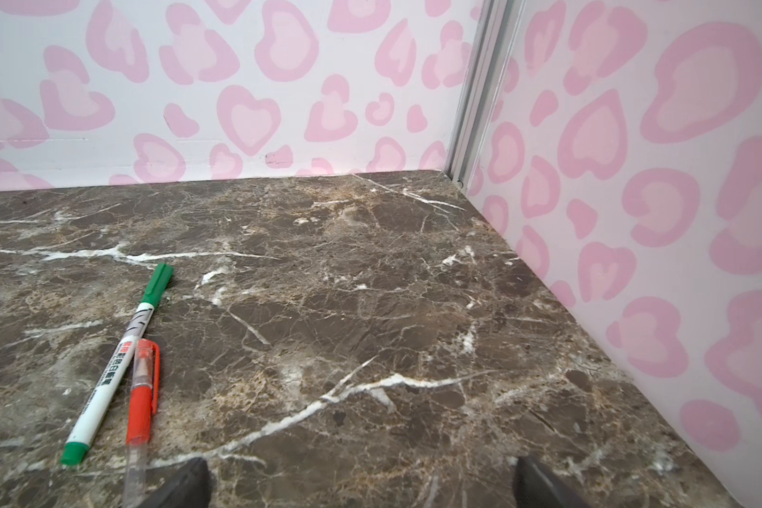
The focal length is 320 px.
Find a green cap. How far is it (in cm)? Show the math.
Location: (158, 282)
Edge pixels: (149, 303), (167, 264)
Size in the image = sqrt((167 - 149)^2 + (303 - 264)^2) = 43 px
Physical size: about 3.5 cm
Distance = focal length * physical size / size in the image = 320 * 3.5 / 43 = 26.0 cm
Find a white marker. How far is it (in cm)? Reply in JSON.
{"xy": [116, 364], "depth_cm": 19.7}
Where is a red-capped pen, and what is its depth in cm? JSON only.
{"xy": [142, 392], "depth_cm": 18.6}
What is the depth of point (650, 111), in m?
0.251
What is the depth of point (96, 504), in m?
0.154
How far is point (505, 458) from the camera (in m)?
0.184
